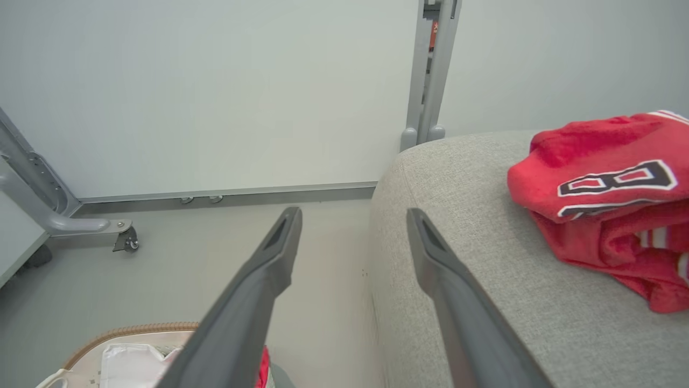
the camera and the point at (279,326) less than 120 cm apart? Yes
Say the depth of the point at (183,54). The depth is 51.8 cm.
The point at (140,46) is how far from the camera? I'd estimate 50.3 cm.
Which is closest to the camera between the point at (508,174) and the point at (63,233)? The point at (508,174).
I want to know how far the point at (71,150) is from the camera. It's 63.3 cm away.
Can you tell how far the point at (338,314) is from the camera? 52.8 cm, roughly.
Please determine how far apart the point at (63,233) and the point at (183,54) are. Close to 54.3 cm.
